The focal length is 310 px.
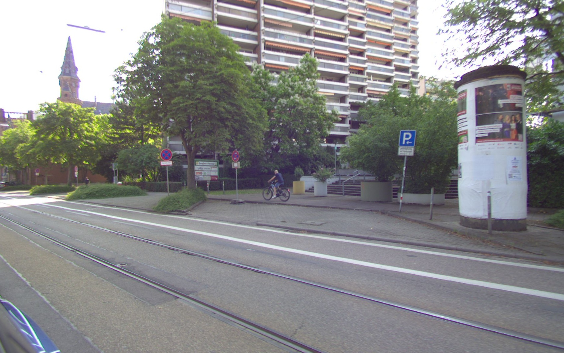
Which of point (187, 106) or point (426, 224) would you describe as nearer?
point (426, 224)

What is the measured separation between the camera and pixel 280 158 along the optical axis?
105ft

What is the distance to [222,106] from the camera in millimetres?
14730

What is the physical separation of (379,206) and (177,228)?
343 inches

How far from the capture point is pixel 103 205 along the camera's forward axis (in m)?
19.7

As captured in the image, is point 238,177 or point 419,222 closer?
point 419,222

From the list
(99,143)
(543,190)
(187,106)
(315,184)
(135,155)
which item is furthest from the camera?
(99,143)

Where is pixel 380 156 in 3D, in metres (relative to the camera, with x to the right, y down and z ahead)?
(4.85, -0.94, 15.24)

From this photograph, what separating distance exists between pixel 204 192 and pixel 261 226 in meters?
8.82

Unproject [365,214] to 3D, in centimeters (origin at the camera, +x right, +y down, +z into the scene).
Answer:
(329, 146, 1220)

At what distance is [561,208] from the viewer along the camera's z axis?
23.8 feet

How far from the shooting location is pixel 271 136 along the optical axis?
63.9 feet

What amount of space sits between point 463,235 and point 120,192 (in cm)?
2361

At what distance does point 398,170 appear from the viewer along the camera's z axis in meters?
15.7

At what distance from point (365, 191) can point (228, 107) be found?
1081 centimetres

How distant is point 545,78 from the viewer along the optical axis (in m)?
7.42

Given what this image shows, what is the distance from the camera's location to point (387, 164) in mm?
15923

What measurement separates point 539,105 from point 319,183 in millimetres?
18934

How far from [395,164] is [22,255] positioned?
14110 mm

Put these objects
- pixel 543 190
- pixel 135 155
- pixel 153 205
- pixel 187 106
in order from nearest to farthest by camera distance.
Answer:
pixel 543 190 → pixel 187 106 → pixel 153 205 → pixel 135 155

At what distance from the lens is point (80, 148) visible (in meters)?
32.3

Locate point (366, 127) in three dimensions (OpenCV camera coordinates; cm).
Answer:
(1322, -748, 4868)

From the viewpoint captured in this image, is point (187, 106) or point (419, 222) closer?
point (419, 222)
